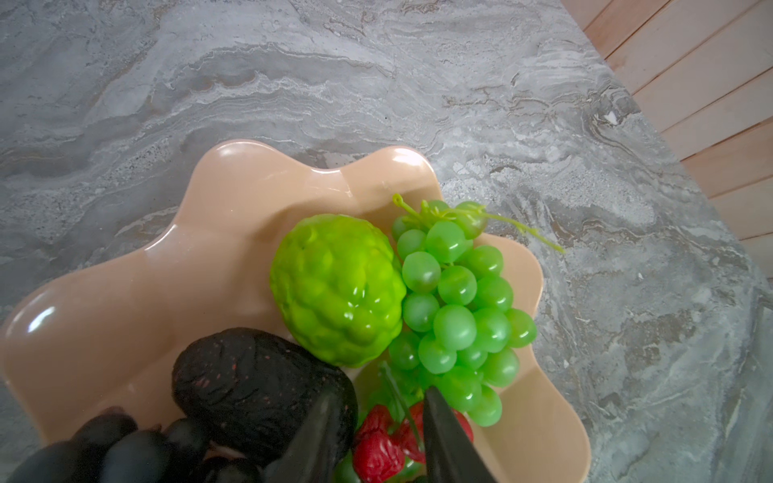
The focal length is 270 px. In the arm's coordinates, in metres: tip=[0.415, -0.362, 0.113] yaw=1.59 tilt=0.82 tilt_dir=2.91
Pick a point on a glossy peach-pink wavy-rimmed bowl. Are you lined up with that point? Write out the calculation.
Glossy peach-pink wavy-rimmed bowl: pixel (234, 167)
Spot straight below the gripper: (351, 386)
Offset right in the image ≈ -0.064 m
Offset up in the image ≈ 0.097 m
Image right, in the arm's axes = (cos(yaw), sin(yaw)) = (cos(1.59), sin(1.59)) = (-0.019, 1.000)
Image up, in the arm's axes = (-sin(yaw), cos(yaw)) = (-1.000, -0.019)
Move = offset right × image right + offset up × image up = -0.064 × (-0.019, 1.000) + 0.097 × (-1.000, -0.019) = (-0.096, -0.066) m
Target = tip + move = (0.415, -0.362) + (-0.096, -0.066) = (0.319, -0.428) m
Distance to move = √((-0.096)² + (-0.066)²) = 0.116 m
Lined up (within 0.02 m)? 0.116 ≥ 0.02, so no
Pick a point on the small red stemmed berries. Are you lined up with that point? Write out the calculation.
Small red stemmed berries: pixel (379, 454)
Spot straight below the gripper: (351, 386)
Offset right in the image ≈ 0.011 m
Offset up in the image ≈ -0.024 m
Image right, in the arm's axes = (cos(yaw), sin(yaw)) = (cos(1.59), sin(1.59)) = (-0.019, 1.000)
Image up, in the arm's axes = (-sin(yaw), cos(yaw)) = (-1.000, -0.019)
Move = offset right × image right + offset up × image up = 0.011 × (-0.019, 1.000) + (-0.024) × (-1.000, -0.019) = (0.024, 0.011) m
Target = tip + move = (0.415, -0.362) + (0.024, 0.011) = (0.439, -0.351) m
Distance to move = √(0.024² + 0.011²) = 0.026 m
Lined up (within 0.02 m)? 0.026 ≥ 0.02, so no
